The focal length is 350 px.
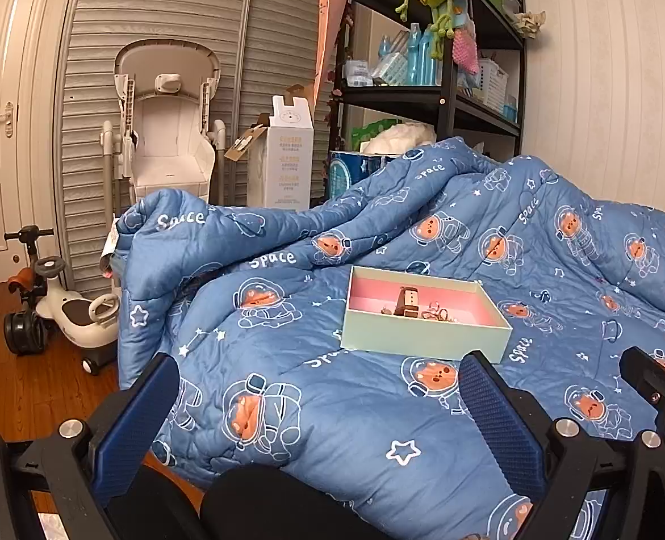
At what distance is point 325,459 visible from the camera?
260 mm

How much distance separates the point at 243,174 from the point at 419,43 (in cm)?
102.2

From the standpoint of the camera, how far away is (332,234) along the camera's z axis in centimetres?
62.7

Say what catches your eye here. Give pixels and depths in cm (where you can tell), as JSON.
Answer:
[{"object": "carton", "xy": [287, 153], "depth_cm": 80.1}, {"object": "watch", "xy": [407, 304], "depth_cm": 41.3}, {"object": "white high chair", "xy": [167, 125], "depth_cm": 131.1}, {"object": "blue space-print quilt", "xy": [346, 432], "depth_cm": 26.7}, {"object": "black shelf rack", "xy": [447, 103], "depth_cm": 89.4}, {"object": "jewelry", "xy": [437, 313]}]

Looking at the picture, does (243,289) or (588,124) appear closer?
(243,289)

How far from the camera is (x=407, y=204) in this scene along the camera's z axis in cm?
66.5

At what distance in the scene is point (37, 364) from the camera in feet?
3.105

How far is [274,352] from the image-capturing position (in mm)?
356

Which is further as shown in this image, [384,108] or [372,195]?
[384,108]

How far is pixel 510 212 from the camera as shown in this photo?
63.8 cm

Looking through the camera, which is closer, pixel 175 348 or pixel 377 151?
pixel 175 348

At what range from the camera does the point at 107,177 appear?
3.704 ft

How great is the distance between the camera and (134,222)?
469mm

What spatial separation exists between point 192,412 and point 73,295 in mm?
1256

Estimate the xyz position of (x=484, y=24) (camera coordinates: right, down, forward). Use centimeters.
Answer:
(66.7, -103.0, 111.2)

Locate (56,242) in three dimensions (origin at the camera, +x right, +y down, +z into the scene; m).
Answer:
(-1.218, -0.106, 1.188)

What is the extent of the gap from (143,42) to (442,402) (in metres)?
1.577

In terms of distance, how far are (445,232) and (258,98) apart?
4.702ft
